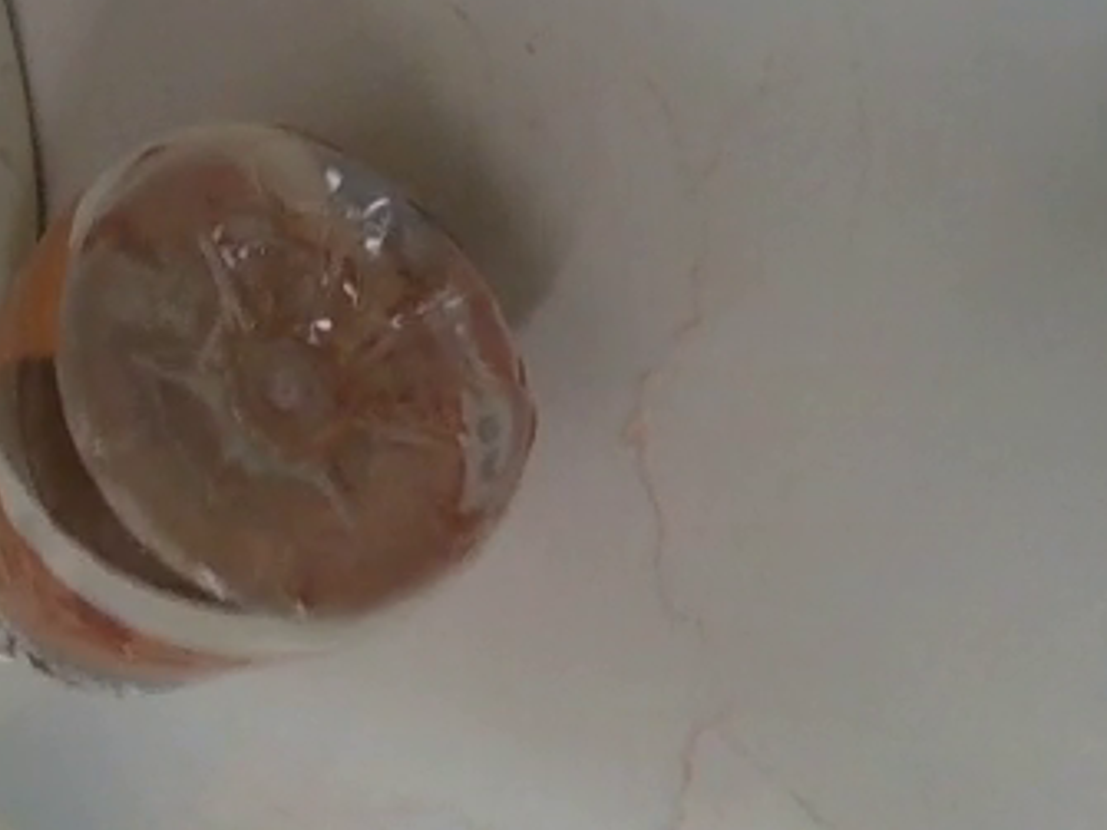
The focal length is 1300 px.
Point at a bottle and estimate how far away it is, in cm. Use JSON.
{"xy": [239, 418], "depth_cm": 13.4}
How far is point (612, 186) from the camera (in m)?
0.147
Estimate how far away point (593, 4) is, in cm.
13.7
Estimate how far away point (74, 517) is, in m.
0.131
